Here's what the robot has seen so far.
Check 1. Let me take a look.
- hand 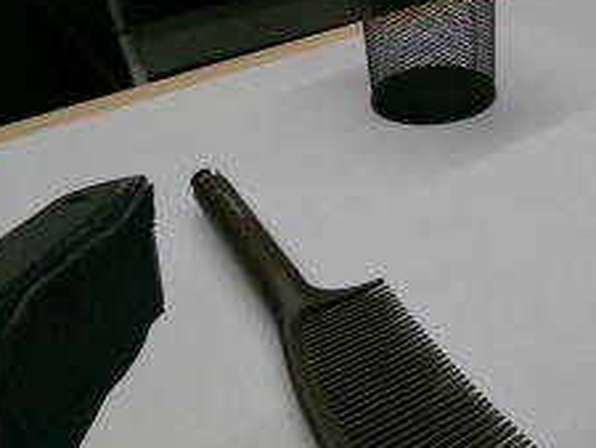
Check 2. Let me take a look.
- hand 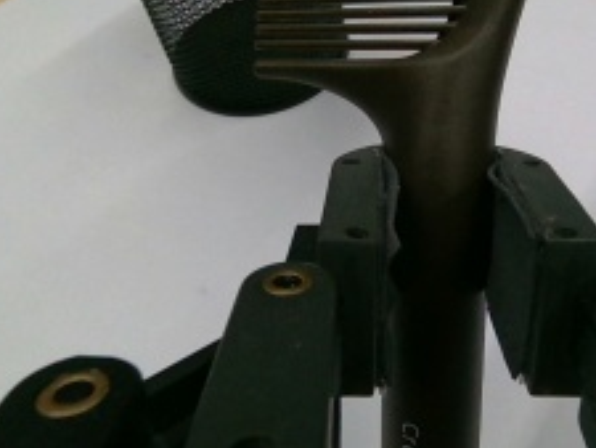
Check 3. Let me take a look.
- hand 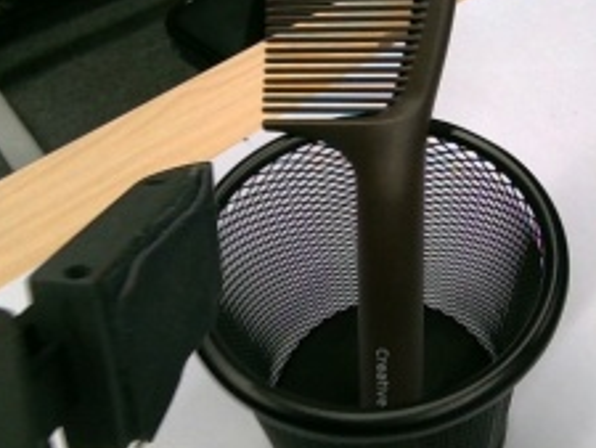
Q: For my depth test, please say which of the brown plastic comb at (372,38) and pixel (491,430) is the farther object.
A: Pixel (491,430).
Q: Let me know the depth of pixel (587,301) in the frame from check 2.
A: 7.3 centimetres.
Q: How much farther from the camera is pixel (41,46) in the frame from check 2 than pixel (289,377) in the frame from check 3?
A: 9.8 centimetres.
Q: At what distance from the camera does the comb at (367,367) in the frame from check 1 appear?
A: 19.9 centimetres.
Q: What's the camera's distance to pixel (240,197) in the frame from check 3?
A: 15.7 centimetres.
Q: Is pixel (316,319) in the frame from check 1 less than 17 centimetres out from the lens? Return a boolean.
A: False
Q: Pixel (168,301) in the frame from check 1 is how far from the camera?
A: 25.2 centimetres.
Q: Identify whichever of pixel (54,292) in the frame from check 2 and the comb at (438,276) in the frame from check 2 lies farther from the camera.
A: Pixel (54,292) in the frame from check 2.
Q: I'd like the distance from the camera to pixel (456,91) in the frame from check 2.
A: 9.0 centimetres.
